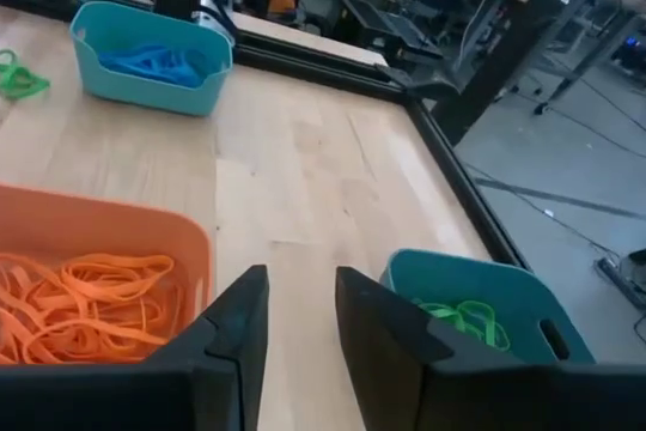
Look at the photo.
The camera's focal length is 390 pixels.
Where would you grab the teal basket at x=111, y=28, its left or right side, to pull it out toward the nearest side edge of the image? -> left
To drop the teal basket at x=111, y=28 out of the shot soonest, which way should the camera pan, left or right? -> right
